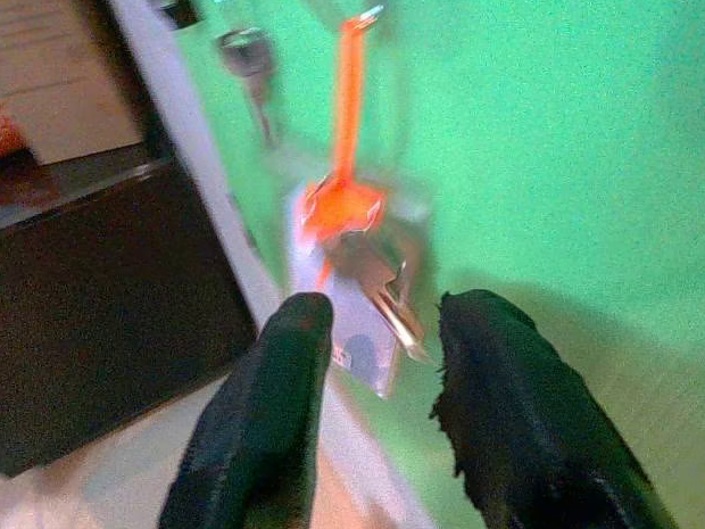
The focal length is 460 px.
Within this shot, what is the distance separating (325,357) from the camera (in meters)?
0.083

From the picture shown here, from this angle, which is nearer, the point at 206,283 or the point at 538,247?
the point at 538,247

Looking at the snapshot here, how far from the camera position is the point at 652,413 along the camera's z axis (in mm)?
90

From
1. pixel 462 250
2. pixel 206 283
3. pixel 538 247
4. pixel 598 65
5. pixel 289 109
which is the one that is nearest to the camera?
pixel 598 65

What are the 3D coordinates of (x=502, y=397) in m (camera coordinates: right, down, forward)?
(0.023, 0.020, 0.070)

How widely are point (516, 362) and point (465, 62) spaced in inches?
2.31

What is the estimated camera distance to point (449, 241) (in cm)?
11.9

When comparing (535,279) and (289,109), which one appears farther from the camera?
(289,109)

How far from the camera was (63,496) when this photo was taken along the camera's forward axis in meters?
0.883

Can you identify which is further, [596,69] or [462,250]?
[462,250]

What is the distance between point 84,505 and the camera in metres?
0.867

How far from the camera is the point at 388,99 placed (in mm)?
115

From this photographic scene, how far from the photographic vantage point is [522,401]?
0.218 ft

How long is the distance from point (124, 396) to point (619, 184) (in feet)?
3.296

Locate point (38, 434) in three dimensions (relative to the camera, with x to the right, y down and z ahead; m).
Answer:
(-0.603, 0.325, 0.878)

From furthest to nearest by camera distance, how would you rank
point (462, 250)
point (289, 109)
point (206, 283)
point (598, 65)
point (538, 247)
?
point (206, 283), point (289, 109), point (462, 250), point (538, 247), point (598, 65)

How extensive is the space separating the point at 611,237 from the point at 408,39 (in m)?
0.059

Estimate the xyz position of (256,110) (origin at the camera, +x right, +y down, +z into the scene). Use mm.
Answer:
(-41, -65, 195)

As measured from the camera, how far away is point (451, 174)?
108mm

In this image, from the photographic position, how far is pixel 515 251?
0.332 ft

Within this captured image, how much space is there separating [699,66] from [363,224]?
0.289 feet

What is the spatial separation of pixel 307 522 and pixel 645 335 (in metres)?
0.067

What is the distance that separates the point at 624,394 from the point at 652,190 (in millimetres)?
44
